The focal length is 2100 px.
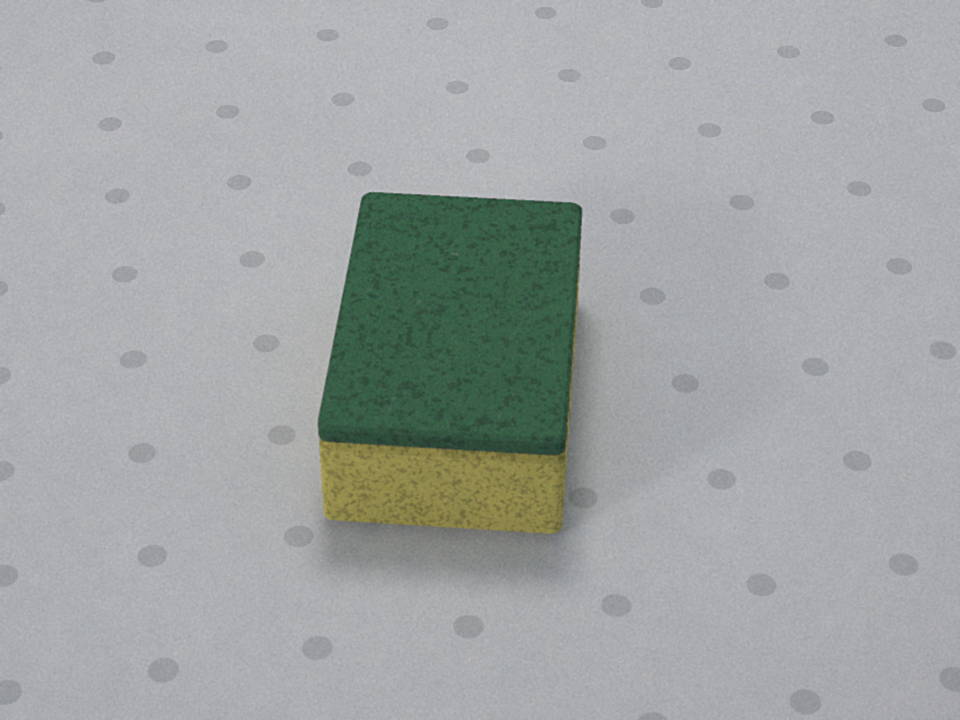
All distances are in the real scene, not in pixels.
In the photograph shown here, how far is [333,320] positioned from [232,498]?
0.071m

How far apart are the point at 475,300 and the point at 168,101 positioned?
0.553 ft

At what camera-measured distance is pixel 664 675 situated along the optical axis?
1.608ft

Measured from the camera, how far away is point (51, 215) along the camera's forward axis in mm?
615

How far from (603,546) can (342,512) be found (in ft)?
0.214

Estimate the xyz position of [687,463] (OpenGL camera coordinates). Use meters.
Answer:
(0.054, -0.027, -0.541)

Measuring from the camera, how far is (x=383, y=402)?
0.507 metres

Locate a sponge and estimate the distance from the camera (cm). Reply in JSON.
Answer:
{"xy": [453, 364], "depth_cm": 51.7}

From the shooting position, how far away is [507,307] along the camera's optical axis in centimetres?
53.3

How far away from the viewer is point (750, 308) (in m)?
0.586

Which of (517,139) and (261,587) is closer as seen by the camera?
(261,587)

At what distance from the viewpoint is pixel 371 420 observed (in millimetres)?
503

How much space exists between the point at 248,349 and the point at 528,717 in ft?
0.476

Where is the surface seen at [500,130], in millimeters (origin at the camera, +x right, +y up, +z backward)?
(6, 71, -646)

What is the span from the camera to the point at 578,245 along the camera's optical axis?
55.2 cm

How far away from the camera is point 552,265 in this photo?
545 mm

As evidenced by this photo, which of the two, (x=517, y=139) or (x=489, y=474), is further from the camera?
(x=517, y=139)

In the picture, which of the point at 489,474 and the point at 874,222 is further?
the point at 874,222
